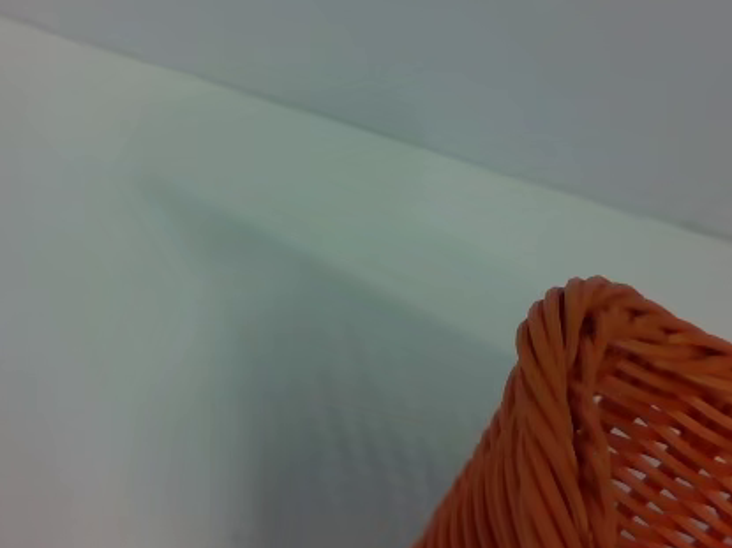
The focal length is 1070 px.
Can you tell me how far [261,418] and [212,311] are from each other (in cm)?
3.9

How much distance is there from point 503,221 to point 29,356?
0.814 ft

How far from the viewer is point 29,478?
0.893 feet

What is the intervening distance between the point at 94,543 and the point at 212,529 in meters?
0.037

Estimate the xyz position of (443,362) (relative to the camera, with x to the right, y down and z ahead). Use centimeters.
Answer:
(2.9, 3.3, 40.2)

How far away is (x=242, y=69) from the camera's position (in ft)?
1.352

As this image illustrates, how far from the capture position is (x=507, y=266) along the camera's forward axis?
18.17 inches

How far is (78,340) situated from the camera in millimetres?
305

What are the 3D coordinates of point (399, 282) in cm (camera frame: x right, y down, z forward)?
(1.3, 0.3, 41.2)

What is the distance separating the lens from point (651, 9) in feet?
1.397

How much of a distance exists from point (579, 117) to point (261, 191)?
0.164 m

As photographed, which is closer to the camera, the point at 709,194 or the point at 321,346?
the point at 321,346

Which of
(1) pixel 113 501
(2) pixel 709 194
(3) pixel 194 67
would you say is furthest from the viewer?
(2) pixel 709 194

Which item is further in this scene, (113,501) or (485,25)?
(485,25)

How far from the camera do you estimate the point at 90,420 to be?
293mm

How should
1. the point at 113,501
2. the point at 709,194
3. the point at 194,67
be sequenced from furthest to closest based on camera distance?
1. the point at 709,194
2. the point at 194,67
3. the point at 113,501

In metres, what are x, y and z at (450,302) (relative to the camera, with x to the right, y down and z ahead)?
(0.033, 0.011, 0.424)

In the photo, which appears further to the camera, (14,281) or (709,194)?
(709,194)

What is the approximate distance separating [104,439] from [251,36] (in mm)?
172

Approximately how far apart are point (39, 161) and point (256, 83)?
4.45 inches

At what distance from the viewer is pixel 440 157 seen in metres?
0.483

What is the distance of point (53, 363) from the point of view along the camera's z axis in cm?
29.6

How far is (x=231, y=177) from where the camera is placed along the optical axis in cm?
38.8
